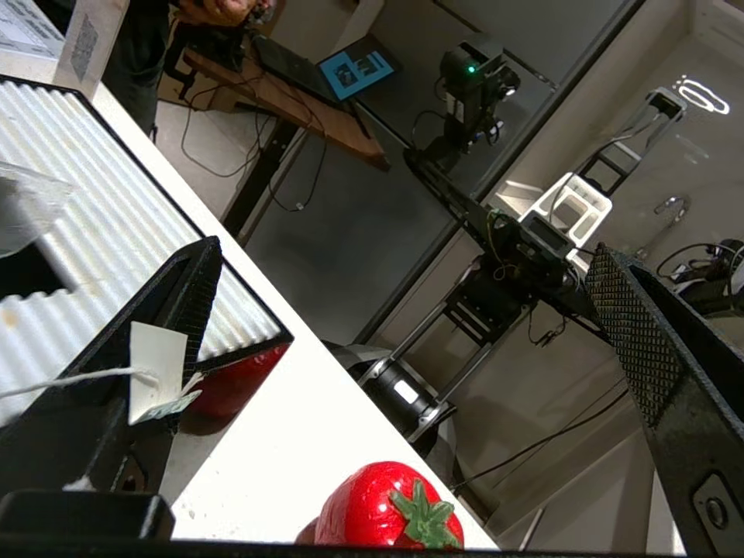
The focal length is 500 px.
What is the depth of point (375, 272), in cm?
150.6
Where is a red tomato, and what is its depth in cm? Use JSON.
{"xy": [384, 510], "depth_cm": 23.4}
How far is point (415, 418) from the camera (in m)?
1.024
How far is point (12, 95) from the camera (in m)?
0.159
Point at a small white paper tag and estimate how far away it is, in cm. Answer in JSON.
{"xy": [157, 346], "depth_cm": 8.4}
